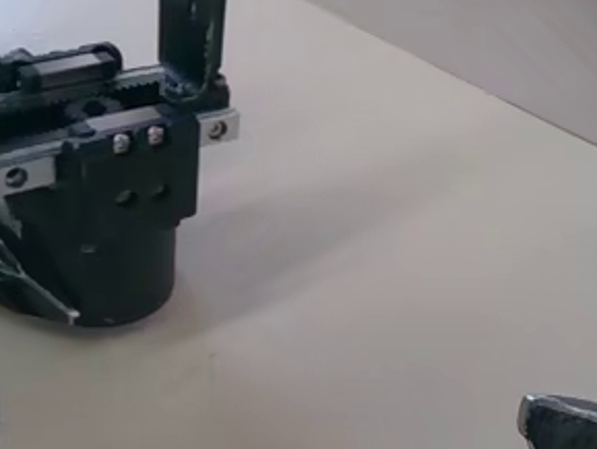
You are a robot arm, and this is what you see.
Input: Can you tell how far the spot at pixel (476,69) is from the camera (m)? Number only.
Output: 0.397
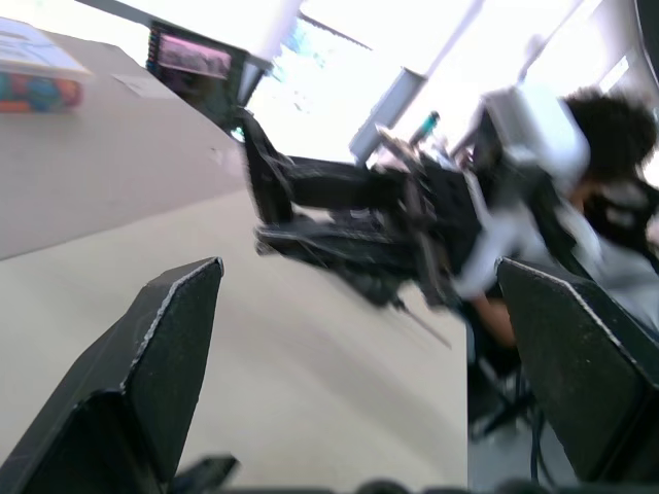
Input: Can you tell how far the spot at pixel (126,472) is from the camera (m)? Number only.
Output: 0.061
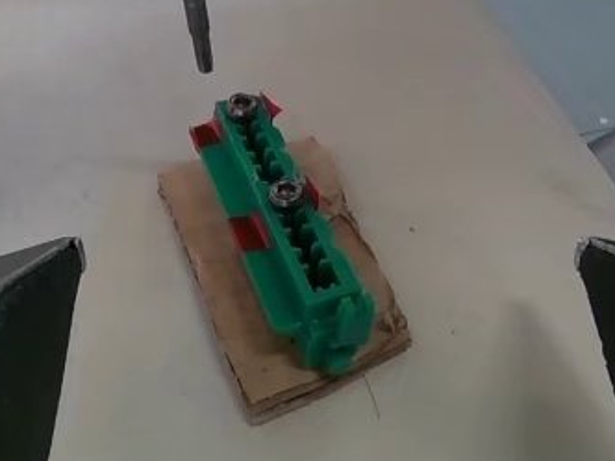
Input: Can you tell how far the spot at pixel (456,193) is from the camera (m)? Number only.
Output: 0.140
